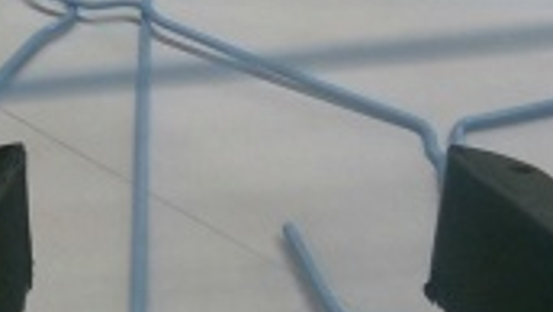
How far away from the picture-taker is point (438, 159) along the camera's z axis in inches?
10.30

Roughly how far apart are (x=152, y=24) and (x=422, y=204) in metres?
0.15

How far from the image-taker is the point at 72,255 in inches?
8.98

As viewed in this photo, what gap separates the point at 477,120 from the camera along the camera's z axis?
0.906 feet

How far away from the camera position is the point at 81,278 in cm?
22.2

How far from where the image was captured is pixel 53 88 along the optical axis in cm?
29.1

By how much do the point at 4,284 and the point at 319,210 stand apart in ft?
0.57

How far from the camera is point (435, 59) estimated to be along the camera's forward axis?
0.31 metres

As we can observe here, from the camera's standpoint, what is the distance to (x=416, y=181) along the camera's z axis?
25.6 cm

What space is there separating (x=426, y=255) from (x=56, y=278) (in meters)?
0.12

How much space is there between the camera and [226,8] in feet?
1.09

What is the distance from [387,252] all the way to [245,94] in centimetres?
9.2

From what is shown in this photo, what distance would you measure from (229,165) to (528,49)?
0.14 m

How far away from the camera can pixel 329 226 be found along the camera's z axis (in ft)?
0.79

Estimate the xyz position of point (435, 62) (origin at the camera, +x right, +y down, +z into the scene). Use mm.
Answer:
(64, -39, 304)

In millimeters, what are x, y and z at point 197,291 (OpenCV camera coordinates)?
(-25, 43, 220)

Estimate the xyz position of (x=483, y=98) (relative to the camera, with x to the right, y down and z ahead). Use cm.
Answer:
(7.9, -2.3, 28.9)

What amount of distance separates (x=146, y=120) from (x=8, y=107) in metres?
0.06
